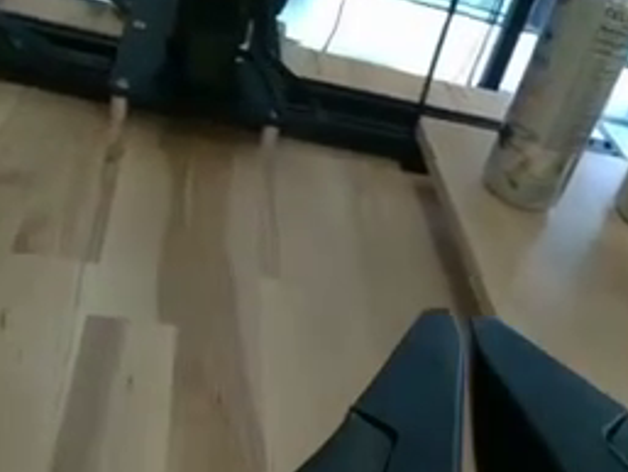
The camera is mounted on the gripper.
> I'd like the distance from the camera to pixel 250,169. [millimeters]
~563 mm
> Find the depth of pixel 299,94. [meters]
~0.644 m
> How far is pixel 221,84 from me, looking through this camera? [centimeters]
~58.9 cm
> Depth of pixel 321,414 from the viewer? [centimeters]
~39.4 cm
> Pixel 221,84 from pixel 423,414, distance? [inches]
~21.2 in
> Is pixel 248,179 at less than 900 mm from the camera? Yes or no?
yes
